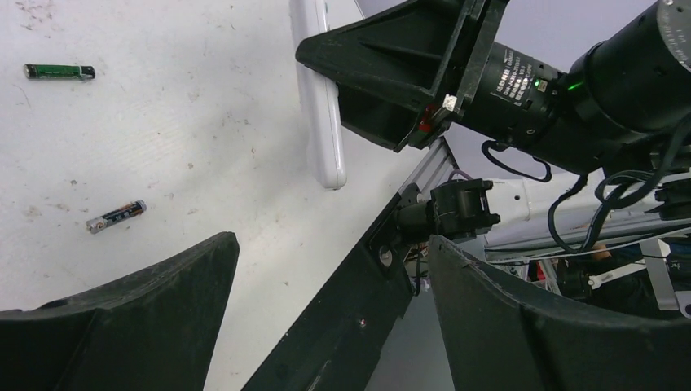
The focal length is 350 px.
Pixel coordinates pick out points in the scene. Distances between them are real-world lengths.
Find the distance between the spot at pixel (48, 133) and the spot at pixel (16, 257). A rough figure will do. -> 9 centimetres
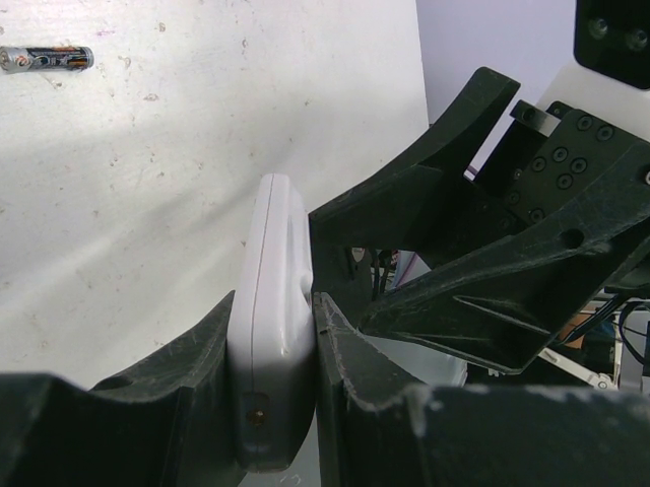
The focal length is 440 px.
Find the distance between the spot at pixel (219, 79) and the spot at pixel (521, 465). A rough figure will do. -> 32 centimetres
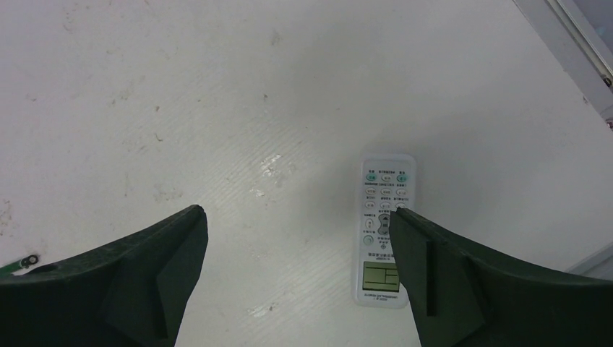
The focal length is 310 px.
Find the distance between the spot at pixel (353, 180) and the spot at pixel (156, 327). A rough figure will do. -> 21 centimetres
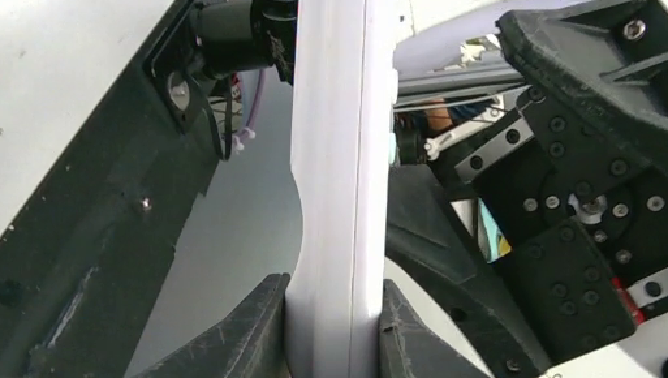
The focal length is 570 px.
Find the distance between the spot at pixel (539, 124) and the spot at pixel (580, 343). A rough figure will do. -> 9 centimetres
